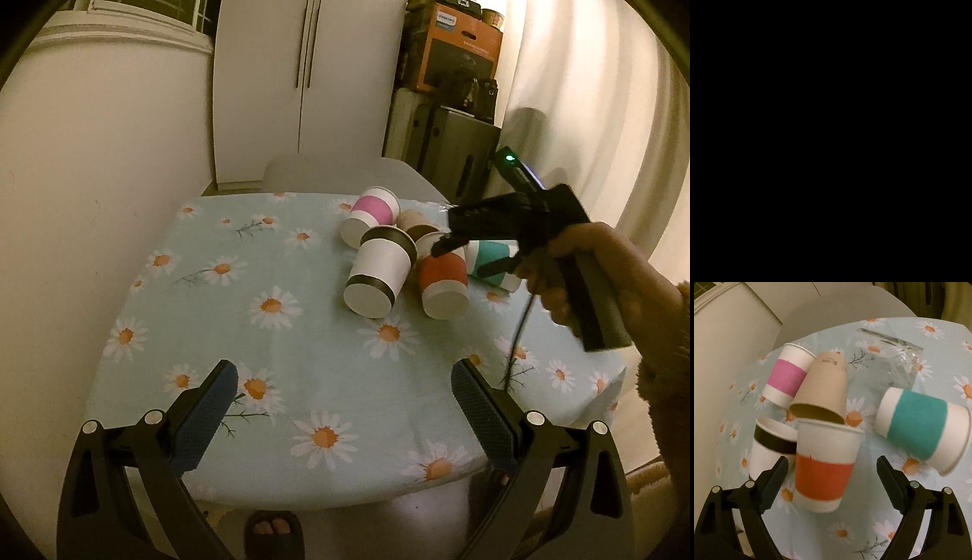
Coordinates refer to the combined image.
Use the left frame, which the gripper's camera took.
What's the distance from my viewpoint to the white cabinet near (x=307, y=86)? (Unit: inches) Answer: 44 inches
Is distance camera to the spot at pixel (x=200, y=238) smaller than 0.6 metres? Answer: Yes
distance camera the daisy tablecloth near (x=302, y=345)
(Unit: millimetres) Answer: 261 millimetres
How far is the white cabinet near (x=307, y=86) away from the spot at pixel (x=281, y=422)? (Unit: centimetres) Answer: 153 centimetres
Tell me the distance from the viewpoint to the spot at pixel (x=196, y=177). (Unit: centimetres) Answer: 115 centimetres
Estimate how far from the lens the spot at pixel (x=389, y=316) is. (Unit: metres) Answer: 0.30 metres
